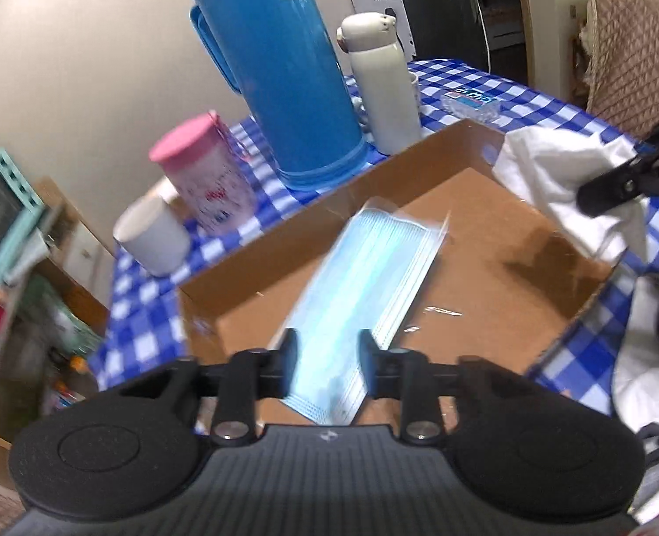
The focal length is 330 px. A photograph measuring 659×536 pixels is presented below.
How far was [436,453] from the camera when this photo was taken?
5.3 cm

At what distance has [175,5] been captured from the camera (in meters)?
0.660

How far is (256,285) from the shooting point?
0.310 m

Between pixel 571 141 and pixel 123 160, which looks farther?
pixel 123 160

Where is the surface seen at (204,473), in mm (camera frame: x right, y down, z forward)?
(-22, 37, 47)

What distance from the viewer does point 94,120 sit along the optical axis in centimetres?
77.8

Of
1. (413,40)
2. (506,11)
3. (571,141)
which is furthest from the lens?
(506,11)

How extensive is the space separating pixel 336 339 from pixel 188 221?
12.83 inches

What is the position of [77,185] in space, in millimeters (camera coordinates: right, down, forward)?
(-893, -284, 876)

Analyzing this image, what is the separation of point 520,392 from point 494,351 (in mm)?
157

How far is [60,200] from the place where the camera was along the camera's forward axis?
0.854 metres

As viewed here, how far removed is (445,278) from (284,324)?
5.71 inches

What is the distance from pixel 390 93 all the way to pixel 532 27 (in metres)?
1.918

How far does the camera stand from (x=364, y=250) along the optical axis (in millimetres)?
291

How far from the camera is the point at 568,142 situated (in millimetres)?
129

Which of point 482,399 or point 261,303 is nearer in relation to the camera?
point 482,399

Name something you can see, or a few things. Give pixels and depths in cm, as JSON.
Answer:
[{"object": "blue face mask", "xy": [368, 282], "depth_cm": 27.5}, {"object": "cardboard box", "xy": [504, 258], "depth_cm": 25.6}]

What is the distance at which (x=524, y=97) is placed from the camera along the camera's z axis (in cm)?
41.9
